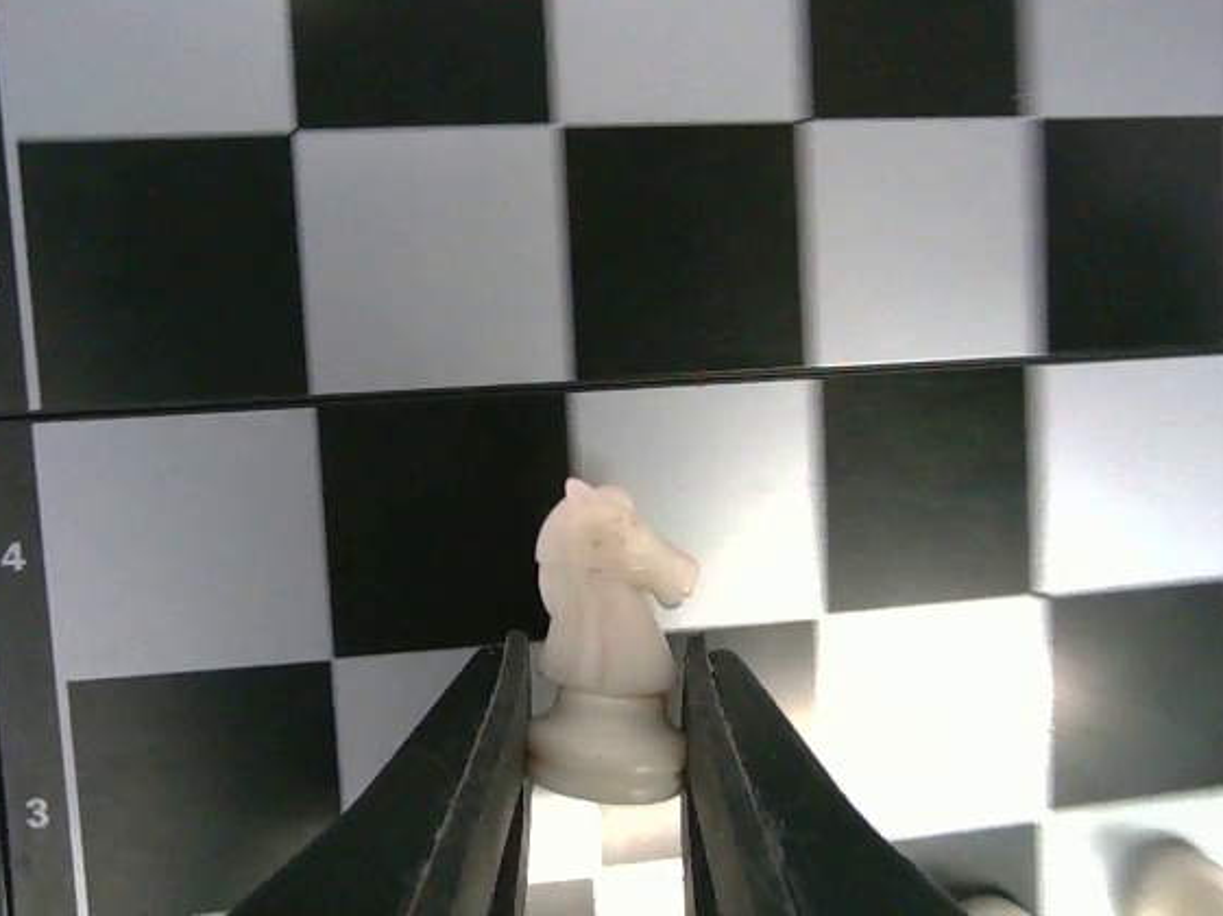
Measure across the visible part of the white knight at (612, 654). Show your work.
Physical size ≈ 3.1 cm
Edge pixels: (605, 801), (620, 489)
Apparent size = √((620 − 605)² + (801 − 489)²) = 312 px
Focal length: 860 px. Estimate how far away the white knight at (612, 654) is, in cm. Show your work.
Depth = focal length × physical size / apparent size = 860 × 3.1 / 312 = 8.5 cm
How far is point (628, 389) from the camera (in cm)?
10.8
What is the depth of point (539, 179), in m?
0.106
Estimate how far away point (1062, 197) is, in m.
0.114
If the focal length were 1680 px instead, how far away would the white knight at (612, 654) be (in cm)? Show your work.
Depth = focal length × physical size / apparent size = 1680 × 3.1 / 312 = 16.7 cm
